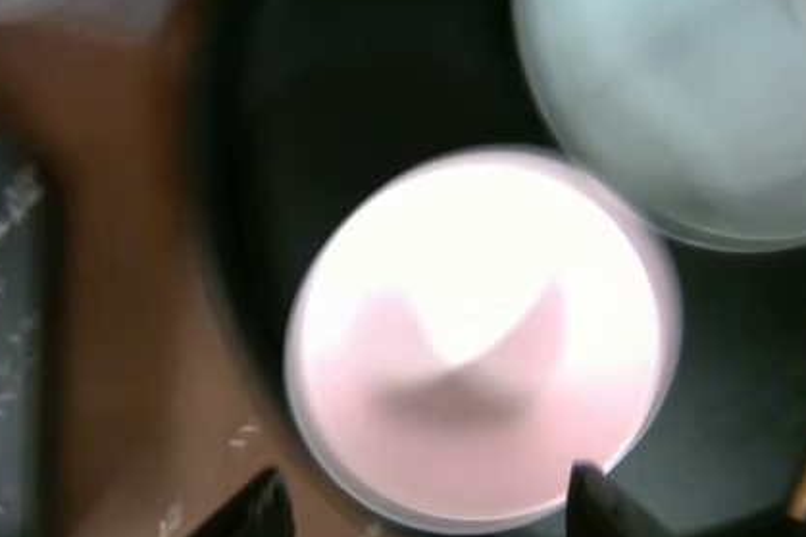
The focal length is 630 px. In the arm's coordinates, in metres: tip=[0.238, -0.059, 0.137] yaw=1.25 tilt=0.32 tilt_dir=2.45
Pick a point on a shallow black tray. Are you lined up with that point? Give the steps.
Shallow black tray: at (358, 76)
Where the gripper would land: (386, 311)
Offset right in the picture: about -0.009 m
Offset up in the picture: about 0.084 m
Picture right, in the arm's axes = (cos(yaw), sin(yaw)) = (cos(1.25), sin(1.25)) = (0.315, 0.949)
Picture up, in the arm's axes = (-sin(yaw), cos(yaw)) = (-0.949, 0.315)
Move = offset right * picture right + offset up * picture up = -0.009 * (0.315, 0.949) + 0.084 * (-0.949, 0.315) = (-0.083, 0.018) m
Target = tip + move = (0.238, -0.059) + (-0.083, 0.018) = (0.155, -0.041) m
Distance to move = sqrt((-0.083)^2 + 0.018^2) = 0.085 m
Lined up (within 0.02 m)? 0.085 >= 0.02, so no
